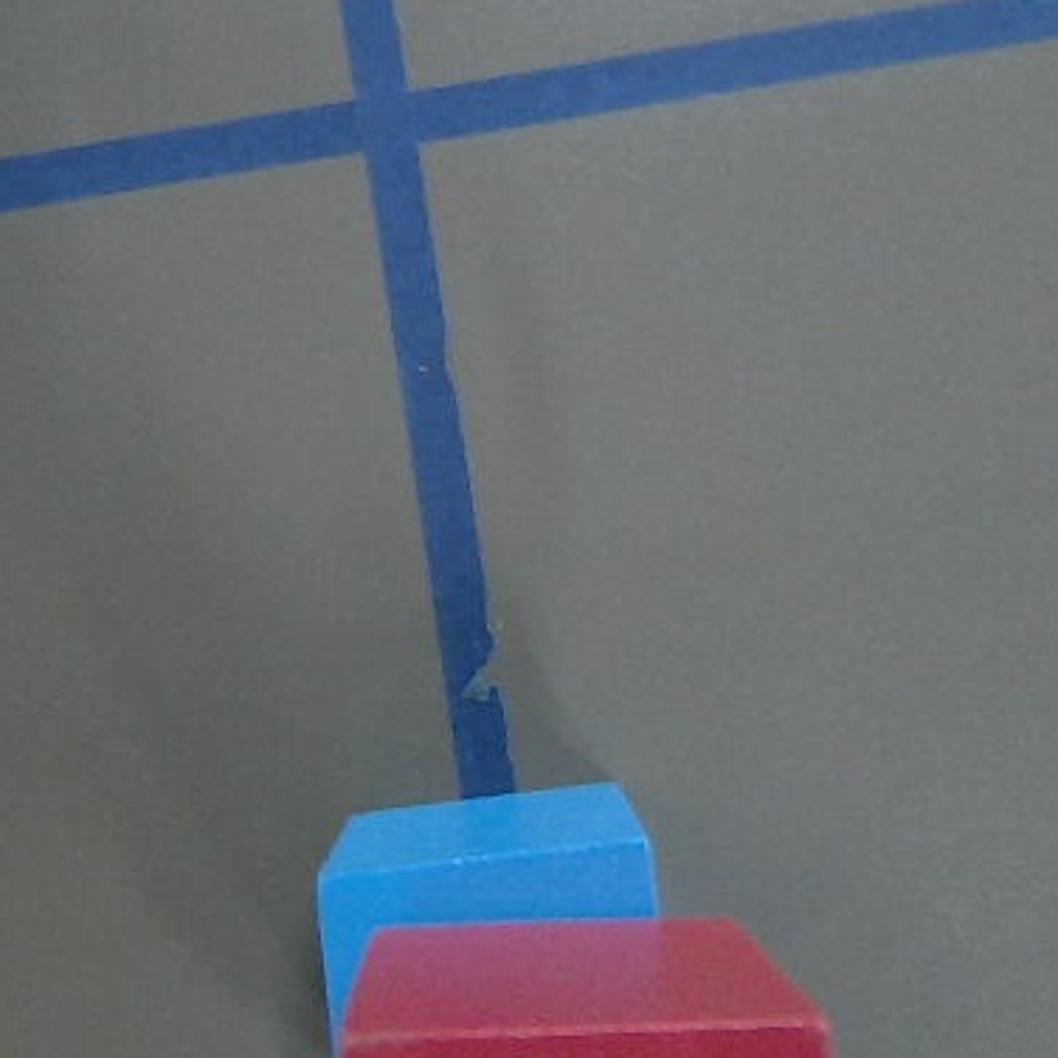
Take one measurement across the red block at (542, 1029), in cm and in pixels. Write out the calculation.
Real span ~ 5.2 cm
Edges: (344, 1029), (828, 1029)
Span in pixels = 828 - 344 = 484 px
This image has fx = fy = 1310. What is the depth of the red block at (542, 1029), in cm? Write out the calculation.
Distance = focal length * real span / span in pixels = 1310 * 5.2 / 484 = 14.1 cm
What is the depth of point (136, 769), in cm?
23.7
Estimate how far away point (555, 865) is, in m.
0.188
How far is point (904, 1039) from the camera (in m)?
0.232
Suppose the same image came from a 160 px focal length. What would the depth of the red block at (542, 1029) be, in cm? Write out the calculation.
Distance = focal length * real span / span in pixels = 160 * 5.2 / 484 = 1.7 cm
